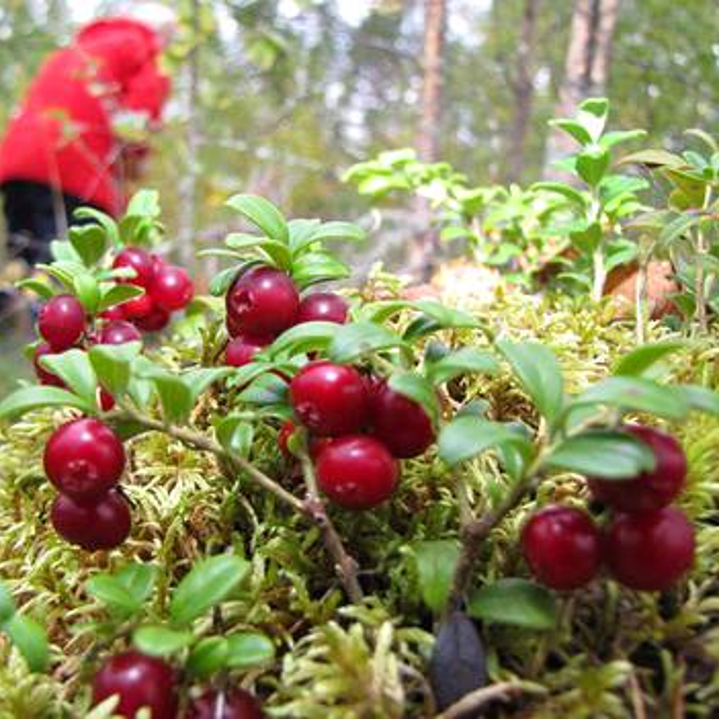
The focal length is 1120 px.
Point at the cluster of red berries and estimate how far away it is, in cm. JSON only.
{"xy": [629, 529], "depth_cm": 11.9}
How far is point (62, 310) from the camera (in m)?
0.162
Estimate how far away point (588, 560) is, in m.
0.119
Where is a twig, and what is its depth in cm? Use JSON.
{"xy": [269, 486], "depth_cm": 14.0}
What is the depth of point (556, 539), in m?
0.119
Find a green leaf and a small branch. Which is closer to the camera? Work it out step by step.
Green leaf: at (633, 396), depth ≈ 11.5 cm
Small branch: at (330, 535), depth ≈ 13.6 cm
Comparison: 11.5 < 13.6
Answer: green leaf
